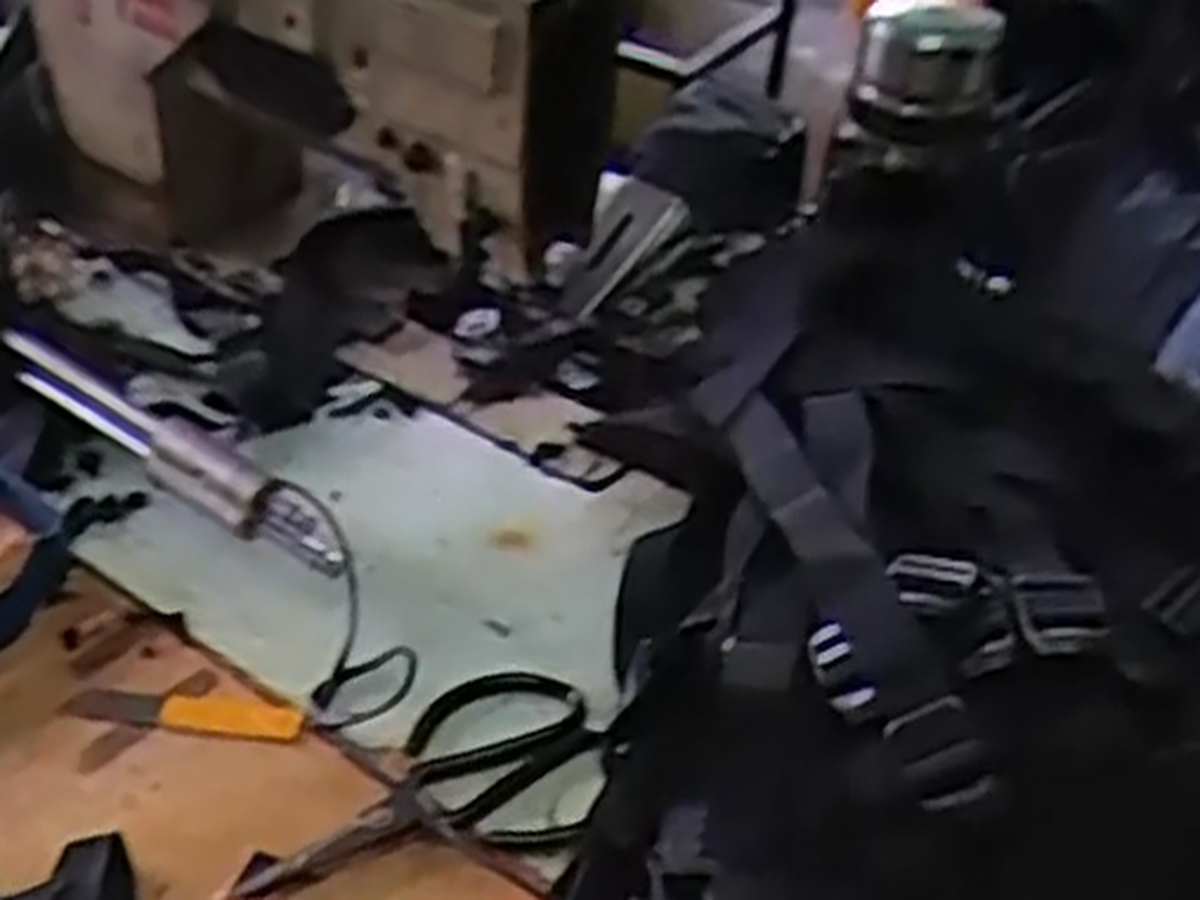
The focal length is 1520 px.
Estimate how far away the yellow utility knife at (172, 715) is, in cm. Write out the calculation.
Edges: (69, 703), (305, 721)
Real span across the view ~ 10.8 cm
Apparent span = sqrt((305 - 69)**2 + (721 - 703)**2) = 237 px
Depth = focal length * real span / apparent span = 1520 * 10.8 / 237 = 69.3 cm
